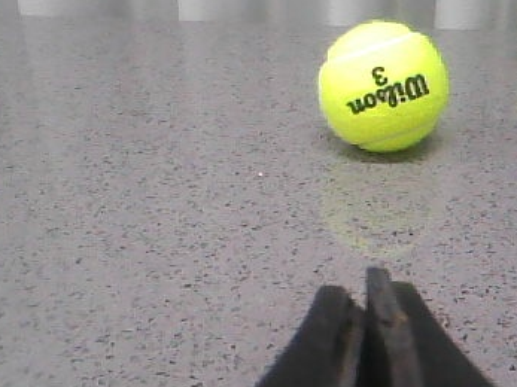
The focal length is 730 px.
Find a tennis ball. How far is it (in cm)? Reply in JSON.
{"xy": [382, 79], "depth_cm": 35.9}
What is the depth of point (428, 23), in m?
0.667
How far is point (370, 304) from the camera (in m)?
0.114
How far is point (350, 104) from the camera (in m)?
0.364
